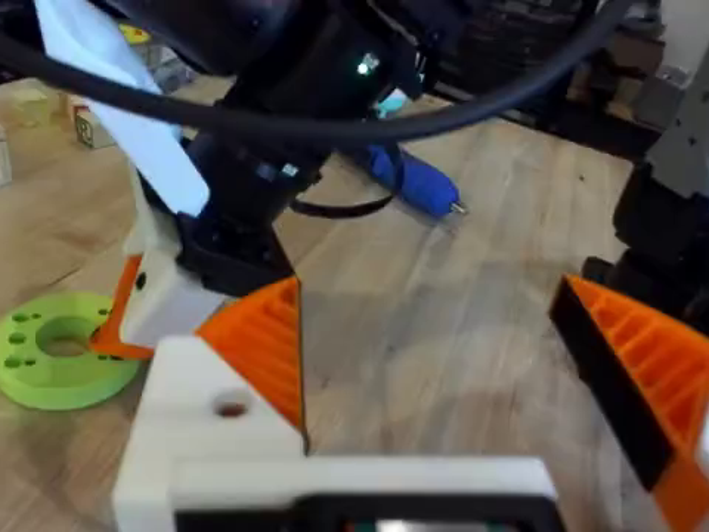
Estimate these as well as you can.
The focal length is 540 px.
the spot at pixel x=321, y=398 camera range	35.9 centimeters
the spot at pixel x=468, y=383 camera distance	40.7 centimeters
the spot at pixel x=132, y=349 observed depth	27.3 centimeters
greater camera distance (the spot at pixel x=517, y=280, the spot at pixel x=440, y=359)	The spot at pixel x=517, y=280
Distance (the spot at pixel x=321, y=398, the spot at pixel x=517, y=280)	26.4 centimeters
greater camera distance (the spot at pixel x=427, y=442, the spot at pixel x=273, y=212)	The spot at pixel x=427, y=442
